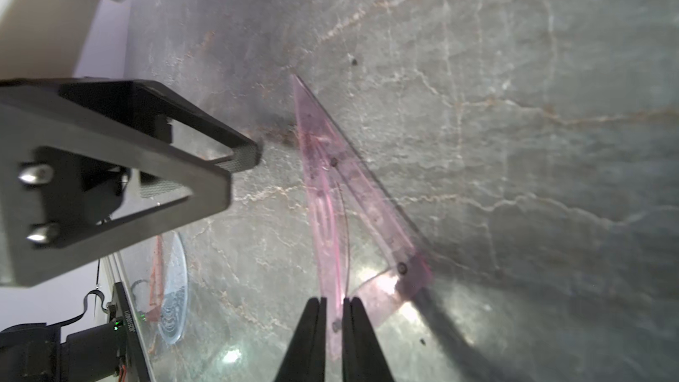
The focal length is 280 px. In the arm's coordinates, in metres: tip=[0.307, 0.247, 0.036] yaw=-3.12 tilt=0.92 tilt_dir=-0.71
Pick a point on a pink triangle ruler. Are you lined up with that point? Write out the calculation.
Pink triangle ruler: at (338, 175)
Where the gripper would land, going straight down: (378, 294)
Offset right in the picture ≈ -0.021 m
Offset up in the picture ≈ 0.045 m
Picture right, in the arm's axes = (cos(yaw), sin(yaw)) = (cos(-3.12), sin(-3.12)) = (-1.000, -0.022)
Picture up, in the arm's axes = (-sin(yaw), cos(yaw)) = (0.022, -1.000)
Move = offset right · picture right + offset up · picture up = -0.021 · (-1.000, -0.022) + 0.045 · (0.022, -1.000) = (0.022, -0.045) m
Target = tip + move = (0.307, 0.247) + (0.022, -0.045) = (0.329, 0.202) m
Length of the move = √(0.022² + (-0.045)²) = 0.050 m
Lined up (within 0.02 m)? 0.050 ≥ 0.02, so no
